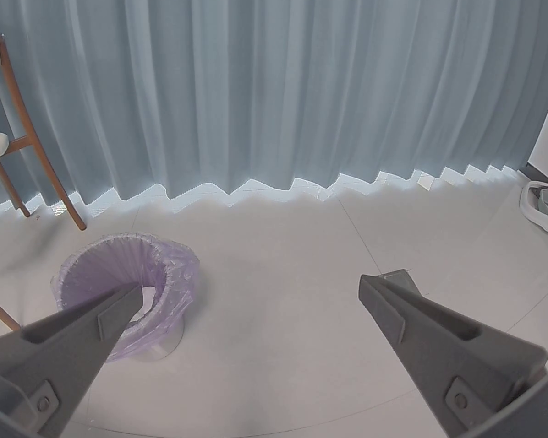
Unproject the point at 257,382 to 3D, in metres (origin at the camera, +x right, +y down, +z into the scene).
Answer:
(-0.030, 0.367, 0.488)

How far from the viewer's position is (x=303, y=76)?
2.099ft

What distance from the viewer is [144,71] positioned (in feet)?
1.705

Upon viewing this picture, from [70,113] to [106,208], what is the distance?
0.400 m

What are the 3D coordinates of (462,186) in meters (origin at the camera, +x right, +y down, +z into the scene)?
(0.996, -0.126, 1.069)

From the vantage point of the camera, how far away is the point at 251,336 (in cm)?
56.9

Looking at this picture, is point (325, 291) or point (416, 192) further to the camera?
point (416, 192)

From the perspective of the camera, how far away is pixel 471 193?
3.367 feet

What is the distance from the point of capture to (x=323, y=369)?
517 mm

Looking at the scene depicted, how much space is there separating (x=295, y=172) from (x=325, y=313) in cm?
53.3

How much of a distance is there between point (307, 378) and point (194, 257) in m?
0.371

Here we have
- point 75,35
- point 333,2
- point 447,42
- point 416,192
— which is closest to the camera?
point 75,35

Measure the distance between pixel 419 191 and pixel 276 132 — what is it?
736 millimetres

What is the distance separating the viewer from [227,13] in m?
0.463

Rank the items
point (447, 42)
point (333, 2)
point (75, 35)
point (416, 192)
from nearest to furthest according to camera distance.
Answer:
point (75, 35), point (333, 2), point (447, 42), point (416, 192)

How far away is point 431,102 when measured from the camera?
776 mm

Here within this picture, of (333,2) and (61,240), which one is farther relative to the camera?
(61,240)

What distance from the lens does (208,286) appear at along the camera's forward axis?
25.88 inches

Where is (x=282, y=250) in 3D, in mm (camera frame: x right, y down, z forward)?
(28, 99, 770)

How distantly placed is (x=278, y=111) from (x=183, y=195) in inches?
19.99

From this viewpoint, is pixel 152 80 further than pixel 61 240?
No

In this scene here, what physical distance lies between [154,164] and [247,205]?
396 millimetres

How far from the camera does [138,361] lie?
0.482 m
